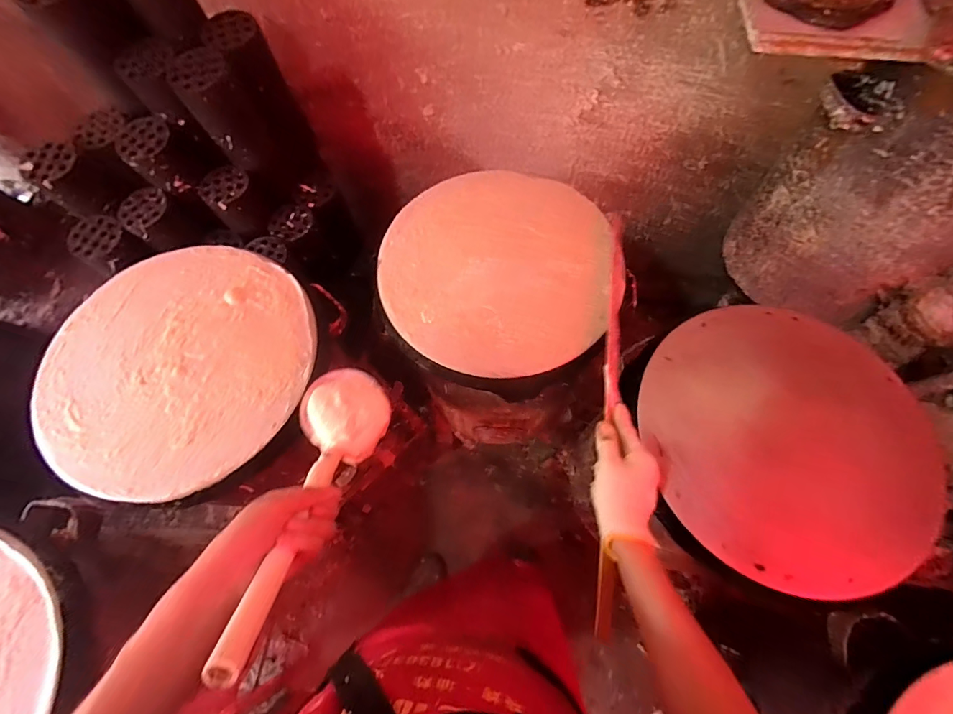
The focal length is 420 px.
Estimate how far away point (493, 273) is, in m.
0.623
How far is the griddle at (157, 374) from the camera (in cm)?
58.4
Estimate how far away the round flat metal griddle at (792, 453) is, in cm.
53.5
